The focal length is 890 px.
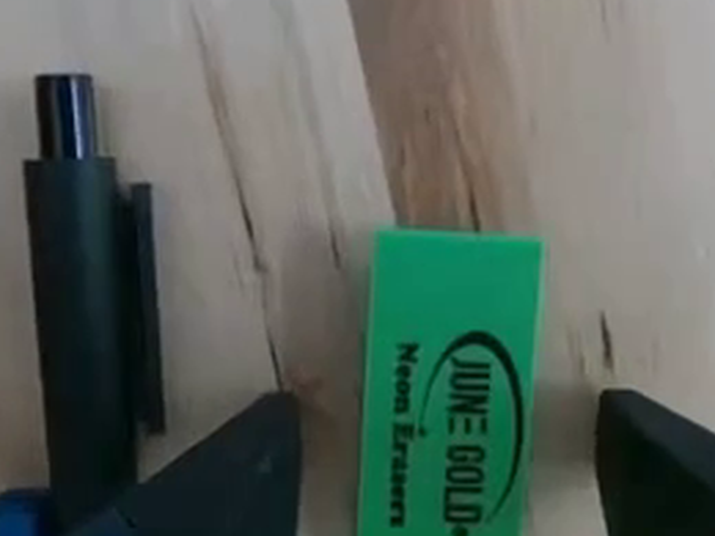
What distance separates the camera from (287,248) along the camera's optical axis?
0.317 ft

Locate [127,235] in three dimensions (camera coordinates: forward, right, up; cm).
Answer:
(9.4, -2.4, 0.3)

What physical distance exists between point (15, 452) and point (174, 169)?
37 millimetres

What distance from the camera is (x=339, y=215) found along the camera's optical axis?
96mm

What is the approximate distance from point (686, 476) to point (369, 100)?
0.049 metres

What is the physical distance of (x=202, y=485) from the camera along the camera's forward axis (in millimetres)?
78

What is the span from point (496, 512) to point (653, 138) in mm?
43

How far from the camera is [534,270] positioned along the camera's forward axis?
0.090 meters

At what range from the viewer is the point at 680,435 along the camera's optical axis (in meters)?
0.091

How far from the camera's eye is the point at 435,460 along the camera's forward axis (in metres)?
0.092

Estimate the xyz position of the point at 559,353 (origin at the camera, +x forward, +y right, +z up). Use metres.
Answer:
(0.099, 0.023, -0.009)

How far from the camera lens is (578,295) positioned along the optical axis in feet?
0.320

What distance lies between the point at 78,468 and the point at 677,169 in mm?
71

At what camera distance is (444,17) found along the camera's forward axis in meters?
0.093
